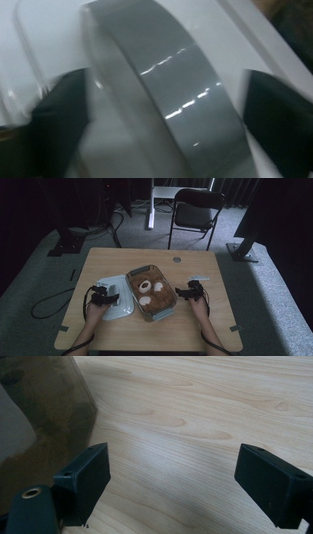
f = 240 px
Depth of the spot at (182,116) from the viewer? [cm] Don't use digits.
Eight centimetres.
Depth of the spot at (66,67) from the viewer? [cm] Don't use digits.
Thirteen centimetres.
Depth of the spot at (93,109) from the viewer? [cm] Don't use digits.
Twelve centimetres.
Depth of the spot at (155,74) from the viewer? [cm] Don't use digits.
Eight centimetres.
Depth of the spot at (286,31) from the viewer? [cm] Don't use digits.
Seventeen centimetres.
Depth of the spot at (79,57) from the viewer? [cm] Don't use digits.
Thirteen centimetres.
